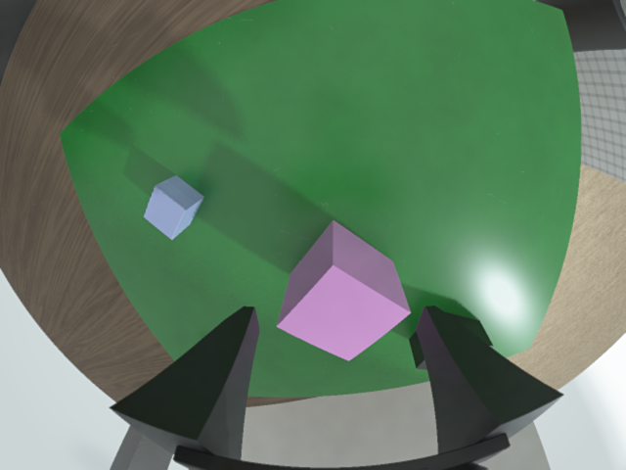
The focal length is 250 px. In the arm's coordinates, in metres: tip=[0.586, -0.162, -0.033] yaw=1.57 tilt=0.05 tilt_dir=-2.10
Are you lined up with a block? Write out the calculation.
Block: at (342, 295)
Where the gripper would land: (340, 290)
Error right in the image: about 0.001 m
Error up in the image: about -0.003 m
Image right, in the arm's axes = (cos(yaw), sin(yaw)) = (cos(1.57), sin(1.57)) = (0.001, 1.000)
Image up, in the arm's axes = (-sin(yaw), cos(yaw)) = (-1.000, 0.001)
Move = error right * image right + error up * image up = 0.001 * (0.001, 1.000) + (-0.003) * (-1.000, 0.001) = (0.003, 0.001) m
Target = tip + move = (0.586, -0.162) + (0.003, 0.001) = (0.589, -0.161) m
Distance to move = sqrt(0.003^2 + 0.001^2) = 0.003 m
Lined up (within 0.02 m)? 0.003 < 0.02, so yes
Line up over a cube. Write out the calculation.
Cube: at (172, 206)
Where the gripper would land: (340, 290)
Error right in the image: about -0.108 m
Error up in the image: about 0.036 m
Image right, in the arm's axes = (cos(yaw), sin(yaw)) = (cos(1.57), sin(1.57)) = (0.001, 1.000)
Image up, in the arm's axes = (-sin(yaw), cos(yaw)) = (-1.000, 0.001)
Move = error right * image right + error up * image up = -0.108 * (0.001, 1.000) + 0.036 * (-1.000, 0.001) = (-0.036, -0.108) m
Target = tip + move = (0.586, -0.162) + (-0.036, -0.108) = (0.550, -0.270) m
Distance to move = sqrt((-0.036)^2 + (-0.108)^2) = 0.114 m
Lined up before moving (within 0.02 m)? 0.114 >= 0.02, so no
